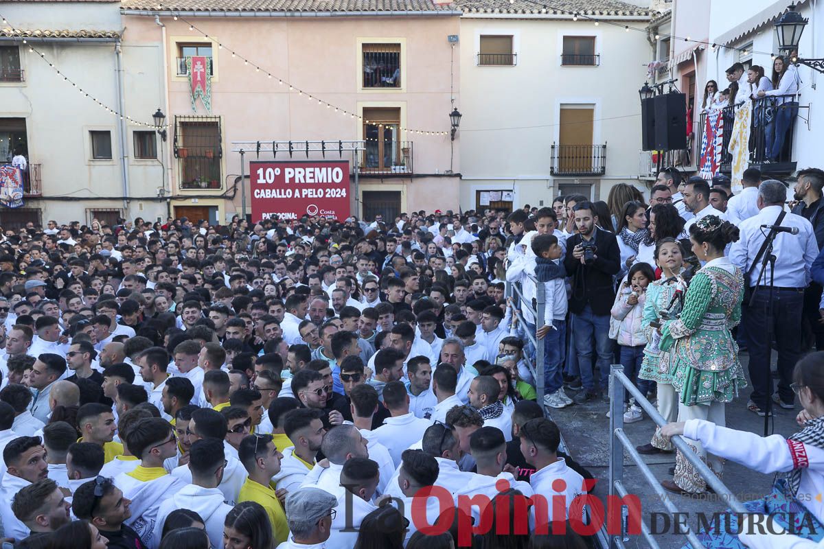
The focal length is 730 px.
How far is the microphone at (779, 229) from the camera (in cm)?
467.6
